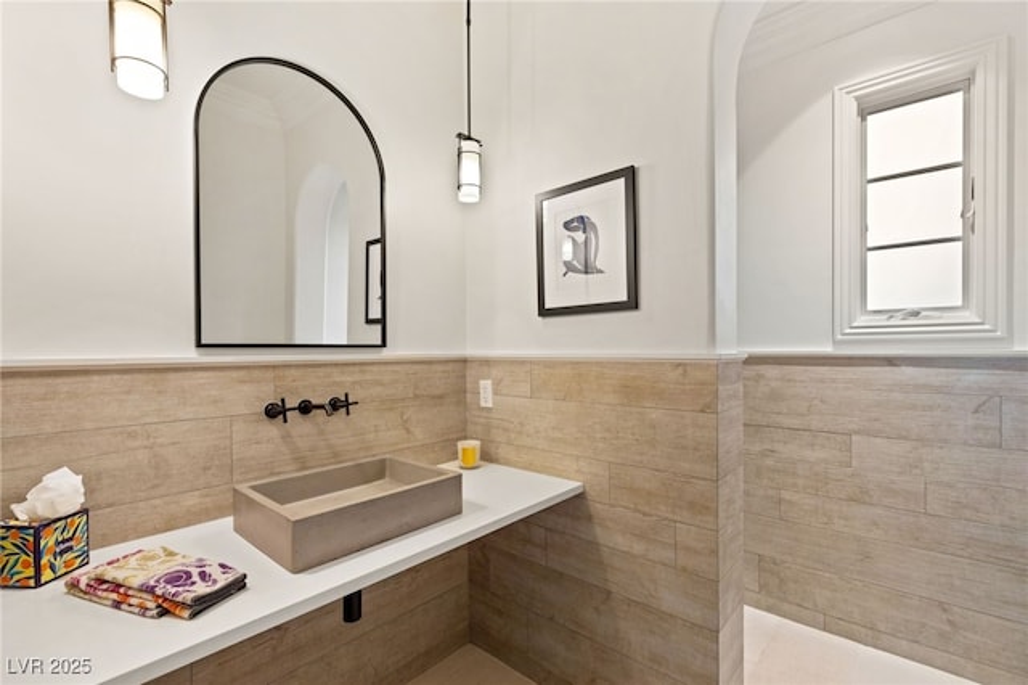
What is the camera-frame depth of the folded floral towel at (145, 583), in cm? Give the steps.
Opposite edges: (68, 577), (246, 586)
Actual span parallel to the image plane ≈ 34.8 cm
Apparent span = √((246 - 68)² + (586 - 577)²) = 178 px
Focal length ≈ 460 px
Depth = focal length · actual span / apparent span = 460 · 34.8 / 178 = 89.9 cm
